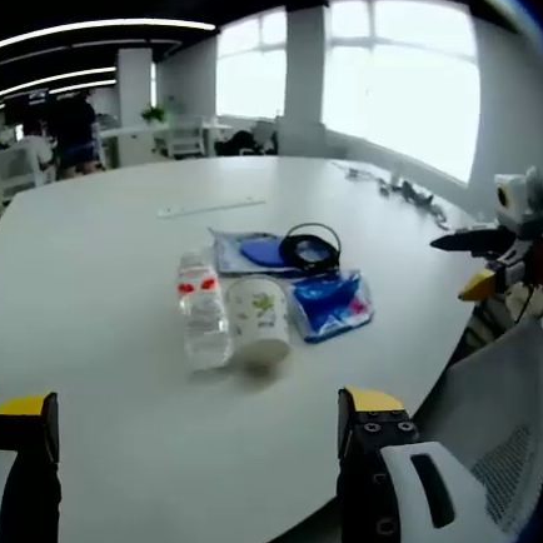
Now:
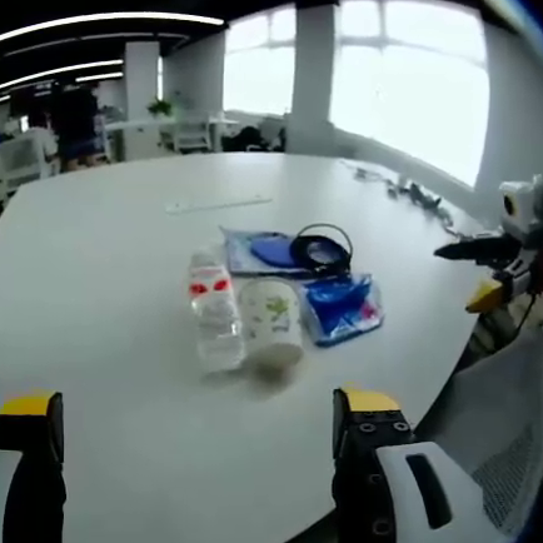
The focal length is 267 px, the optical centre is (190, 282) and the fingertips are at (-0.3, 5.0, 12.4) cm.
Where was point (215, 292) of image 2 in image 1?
[202, 290]
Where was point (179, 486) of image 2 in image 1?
[169, 482]
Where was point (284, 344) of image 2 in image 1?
[270, 340]
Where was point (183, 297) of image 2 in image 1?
[173, 297]
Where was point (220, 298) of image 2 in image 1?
[207, 297]
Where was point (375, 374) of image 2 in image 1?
[366, 369]
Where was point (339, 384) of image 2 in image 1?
[339, 383]
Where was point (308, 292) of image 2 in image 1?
[295, 289]
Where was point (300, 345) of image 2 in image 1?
[287, 341]
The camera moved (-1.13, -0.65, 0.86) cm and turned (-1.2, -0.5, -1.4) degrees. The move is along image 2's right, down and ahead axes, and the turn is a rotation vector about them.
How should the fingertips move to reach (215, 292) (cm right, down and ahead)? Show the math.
In image 1: (202, 290)
Lens distortion: small
With the camera's turn undone = (202, 290) rotated by (1.2, 0.5, 1.4) degrees = (204, 285)
Parallax in x = 204 - 215 = -11 px
Pixels from centre = 204 - 190 = 14 px
Depth = (focal length * move right - pixels from centre * move ahead) / parallax = (267 * (-1.13) - 14 * 0.86) / (-11) = (-301.71 - 12.04) / (-11) = -313.75 / (-11) = 28.5 cm
Right of the camera = (x - centre x) * depth / focal length = (215 - 190) * 28.5 / 267 = 2.7 cm
Down from the camera = (y - centre y) * depth / focal length = (292 - 282) * 28.5 / 267 = 1.1 cm
From the fingertips = (right, down, depth) - fingertips = (2.7, 1.1, 28.5) - (-0.3, 5.0, 12.4) = (3.0, -3.9, 16.1) cm
Between the fingers? no
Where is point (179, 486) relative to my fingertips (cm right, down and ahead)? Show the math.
In image 1: (169, 482)
Lens distortion: too large to triangulate
Depth ≈ 17.2 cm
Right of the camera ≈ -0.9 cm
Down from the camera ≈ 16.8 cm
From the fingertips = (right, down, depth) - fingertips = (-0.9, 16.8, 17.2) - (-0.3, 5.0, 12.4) = (-0.6, 11.8, 4.8) cm
Between the fingers? no
